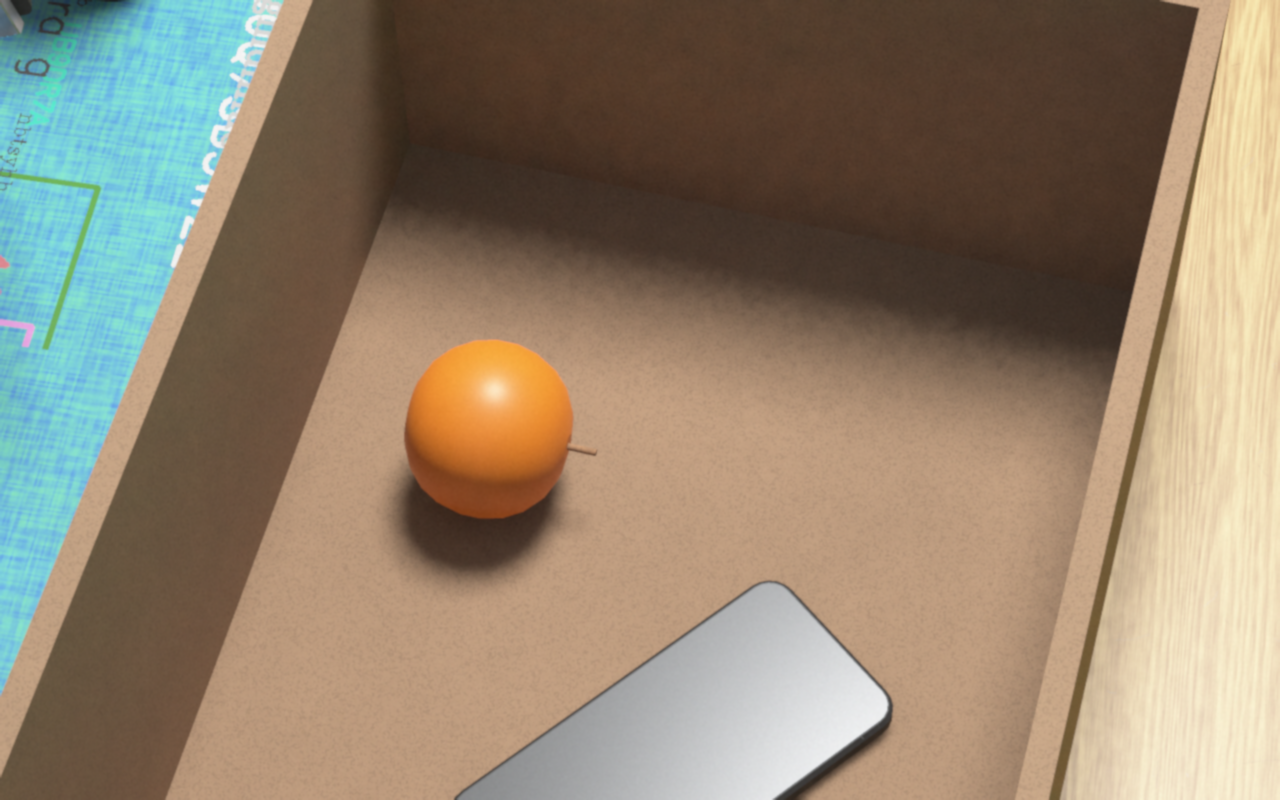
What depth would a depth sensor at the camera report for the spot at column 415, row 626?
1.23 meters.
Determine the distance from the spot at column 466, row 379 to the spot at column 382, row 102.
0.13 meters.
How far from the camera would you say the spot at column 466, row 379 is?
1.21 meters.
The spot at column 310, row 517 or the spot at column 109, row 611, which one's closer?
The spot at column 109, row 611.
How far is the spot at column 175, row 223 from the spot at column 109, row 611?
0.27 meters.
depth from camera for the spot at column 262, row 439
1.22 meters.
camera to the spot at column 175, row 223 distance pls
1.33 meters.
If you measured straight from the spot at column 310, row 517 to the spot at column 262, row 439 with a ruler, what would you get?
0.05 meters.
